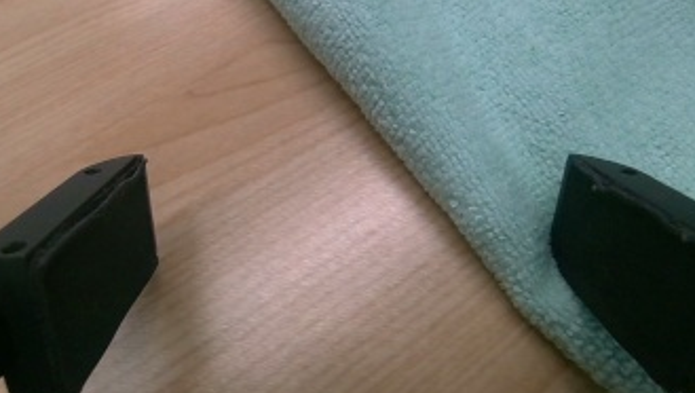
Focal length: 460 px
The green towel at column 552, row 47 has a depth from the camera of 114 millimeters.
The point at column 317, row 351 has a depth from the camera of 95 millimeters.
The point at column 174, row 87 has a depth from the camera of 119 millimeters.
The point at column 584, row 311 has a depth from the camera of 86 millimeters.
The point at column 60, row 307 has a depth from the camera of 62 millimeters.
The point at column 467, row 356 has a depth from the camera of 95 millimeters.
